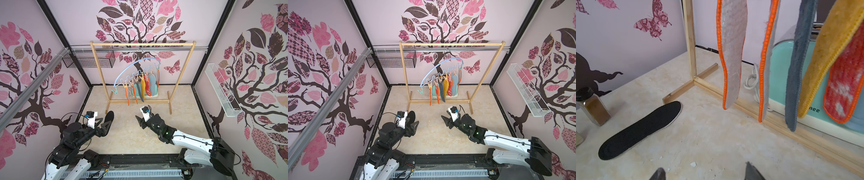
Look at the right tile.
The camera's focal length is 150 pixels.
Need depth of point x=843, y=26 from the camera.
8.4 inches.

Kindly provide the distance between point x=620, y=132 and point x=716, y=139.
10.2 inches.

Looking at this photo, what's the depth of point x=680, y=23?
29.8 inches.

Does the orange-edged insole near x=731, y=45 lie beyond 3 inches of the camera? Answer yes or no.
Yes.

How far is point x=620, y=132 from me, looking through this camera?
14.5 inches.

